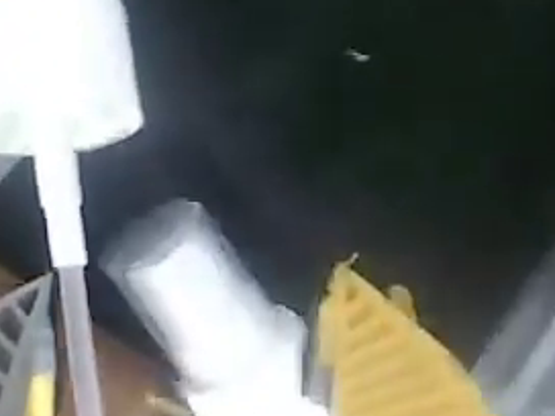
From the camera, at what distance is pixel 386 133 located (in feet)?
0.563

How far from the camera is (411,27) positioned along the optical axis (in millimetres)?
166

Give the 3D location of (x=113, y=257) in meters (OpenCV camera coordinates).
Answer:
(-0.031, 0.009, 0.170)

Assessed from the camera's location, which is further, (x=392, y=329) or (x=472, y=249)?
(x=472, y=249)

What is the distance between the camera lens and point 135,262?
0.160 m

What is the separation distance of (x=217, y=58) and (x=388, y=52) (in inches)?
1.23

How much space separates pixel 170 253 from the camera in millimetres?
156

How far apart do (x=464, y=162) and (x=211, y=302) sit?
53 millimetres

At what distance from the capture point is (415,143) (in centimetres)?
17.1

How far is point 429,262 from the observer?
6.98 inches

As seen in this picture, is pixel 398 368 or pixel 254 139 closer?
pixel 398 368

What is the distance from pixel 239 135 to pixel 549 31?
0.188ft

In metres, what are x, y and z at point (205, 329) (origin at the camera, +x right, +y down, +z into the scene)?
(-0.012, 0.021, 0.157)

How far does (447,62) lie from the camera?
167mm

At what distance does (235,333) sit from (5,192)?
60 mm

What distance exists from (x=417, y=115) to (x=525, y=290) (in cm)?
3.8

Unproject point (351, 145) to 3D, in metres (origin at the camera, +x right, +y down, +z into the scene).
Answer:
(0.014, -0.012, 0.173)

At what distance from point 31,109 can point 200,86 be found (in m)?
0.043

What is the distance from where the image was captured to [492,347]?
17.8 cm

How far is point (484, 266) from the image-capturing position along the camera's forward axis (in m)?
0.176
